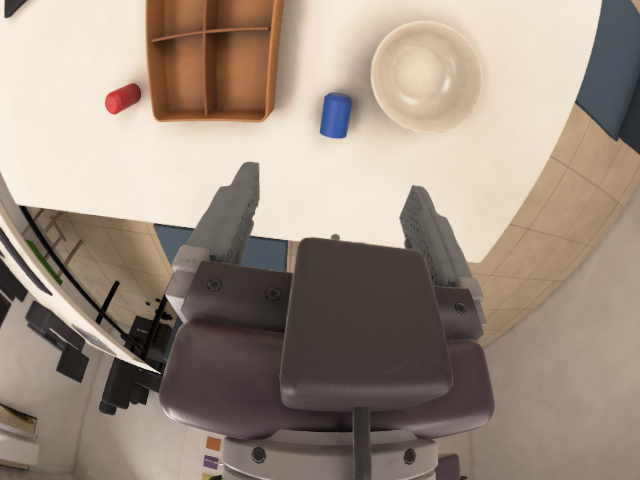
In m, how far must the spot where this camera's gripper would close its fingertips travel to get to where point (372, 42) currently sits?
0.16

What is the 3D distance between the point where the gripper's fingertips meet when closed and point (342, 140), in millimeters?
130

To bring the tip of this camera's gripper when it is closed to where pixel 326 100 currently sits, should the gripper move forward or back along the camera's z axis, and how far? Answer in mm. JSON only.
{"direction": "forward", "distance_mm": 53}

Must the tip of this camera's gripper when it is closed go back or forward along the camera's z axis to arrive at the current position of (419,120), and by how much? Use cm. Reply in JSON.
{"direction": "forward", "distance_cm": 5.3}

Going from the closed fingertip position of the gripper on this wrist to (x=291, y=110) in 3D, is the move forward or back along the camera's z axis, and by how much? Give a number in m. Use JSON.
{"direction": "forward", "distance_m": 0.081}

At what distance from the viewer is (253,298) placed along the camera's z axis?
0.07m

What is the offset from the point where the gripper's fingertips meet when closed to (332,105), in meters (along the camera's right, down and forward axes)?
(0.002, -0.092, 0.052)

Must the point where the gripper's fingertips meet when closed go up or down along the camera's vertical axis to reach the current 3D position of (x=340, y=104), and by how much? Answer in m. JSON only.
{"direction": "up", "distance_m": 0.092}

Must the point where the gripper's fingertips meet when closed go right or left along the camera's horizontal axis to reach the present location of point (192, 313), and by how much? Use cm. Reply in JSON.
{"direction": "left", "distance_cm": 4.4}

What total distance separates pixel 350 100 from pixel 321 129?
4.1 cm

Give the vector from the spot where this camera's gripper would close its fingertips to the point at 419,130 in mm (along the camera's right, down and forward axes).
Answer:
(81, -68, 45)

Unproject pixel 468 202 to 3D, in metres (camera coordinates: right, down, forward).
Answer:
(0.206, -0.052, 0.303)

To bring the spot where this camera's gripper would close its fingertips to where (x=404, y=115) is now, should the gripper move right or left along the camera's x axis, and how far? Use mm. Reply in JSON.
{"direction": "right", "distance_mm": 71}

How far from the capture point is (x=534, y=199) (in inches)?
42.96

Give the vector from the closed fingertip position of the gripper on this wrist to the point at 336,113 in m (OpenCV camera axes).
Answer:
(0.006, -0.086, 0.056)

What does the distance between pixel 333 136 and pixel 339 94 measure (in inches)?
1.68

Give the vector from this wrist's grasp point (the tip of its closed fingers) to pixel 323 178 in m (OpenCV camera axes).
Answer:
(-0.005, -0.043, 0.140)

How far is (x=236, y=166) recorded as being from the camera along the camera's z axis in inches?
11.25

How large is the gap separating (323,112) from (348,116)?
2.4cm

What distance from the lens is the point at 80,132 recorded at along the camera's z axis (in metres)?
0.23
